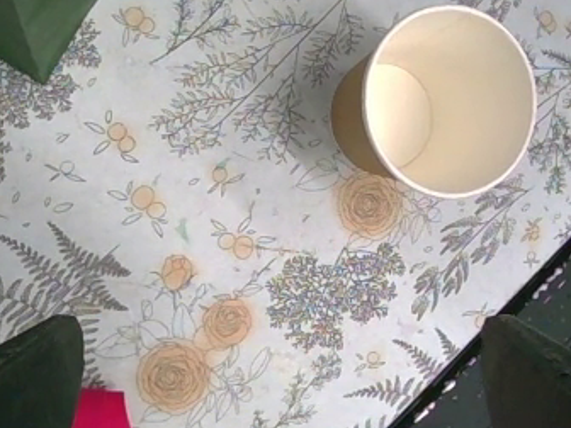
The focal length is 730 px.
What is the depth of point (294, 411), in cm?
41.9
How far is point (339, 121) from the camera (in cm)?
39.0
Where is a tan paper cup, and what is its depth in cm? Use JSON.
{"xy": [434, 102], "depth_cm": 42.4}
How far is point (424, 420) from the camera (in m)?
0.442
